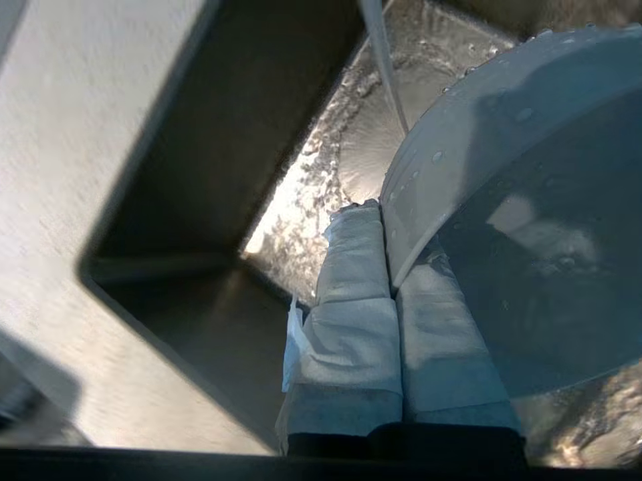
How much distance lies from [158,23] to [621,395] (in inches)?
22.77

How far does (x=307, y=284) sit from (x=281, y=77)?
244 mm

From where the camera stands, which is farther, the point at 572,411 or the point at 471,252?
the point at 572,411

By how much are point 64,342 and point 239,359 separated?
0.148 m

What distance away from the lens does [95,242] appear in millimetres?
367

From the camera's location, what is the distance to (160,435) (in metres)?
0.337

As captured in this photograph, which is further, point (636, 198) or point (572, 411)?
point (572, 411)

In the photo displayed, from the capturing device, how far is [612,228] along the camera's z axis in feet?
0.512

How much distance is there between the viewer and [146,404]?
342mm

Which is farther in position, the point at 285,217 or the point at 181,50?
the point at 285,217

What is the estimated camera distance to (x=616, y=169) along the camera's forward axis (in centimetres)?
14.6

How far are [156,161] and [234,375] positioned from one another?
7.54 inches

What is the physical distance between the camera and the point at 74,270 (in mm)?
371

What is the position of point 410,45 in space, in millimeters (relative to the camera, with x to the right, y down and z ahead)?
(102, -222, 486)

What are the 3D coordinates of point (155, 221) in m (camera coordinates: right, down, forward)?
(-0.155, -0.018, 0.413)

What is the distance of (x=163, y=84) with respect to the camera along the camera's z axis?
13.36 inches

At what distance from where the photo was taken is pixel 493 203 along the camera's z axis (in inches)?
6.38

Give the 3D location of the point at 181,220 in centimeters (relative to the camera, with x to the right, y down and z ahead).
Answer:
(-14.1, -2.1, 44.5)

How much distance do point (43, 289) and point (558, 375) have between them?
0.399 meters

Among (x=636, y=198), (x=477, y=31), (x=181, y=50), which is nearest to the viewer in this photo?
(x=636, y=198)

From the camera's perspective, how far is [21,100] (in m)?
0.384

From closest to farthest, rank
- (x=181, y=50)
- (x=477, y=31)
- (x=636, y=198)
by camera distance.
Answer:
1. (x=636, y=198)
2. (x=181, y=50)
3. (x=477, y=31)

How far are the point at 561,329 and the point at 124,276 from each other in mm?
358
